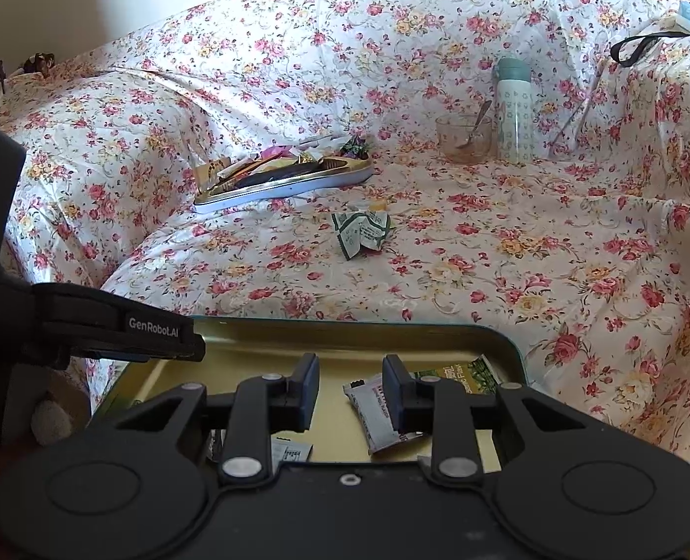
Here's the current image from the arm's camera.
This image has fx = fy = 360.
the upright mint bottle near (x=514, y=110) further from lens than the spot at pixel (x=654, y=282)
yep
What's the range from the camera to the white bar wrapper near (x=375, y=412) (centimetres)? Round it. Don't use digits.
twenty-four centimetres
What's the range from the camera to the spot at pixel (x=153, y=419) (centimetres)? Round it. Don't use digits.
seven centimetres
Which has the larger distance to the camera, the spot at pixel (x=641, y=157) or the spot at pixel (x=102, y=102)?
the spot at pixel (x=102, y=102)
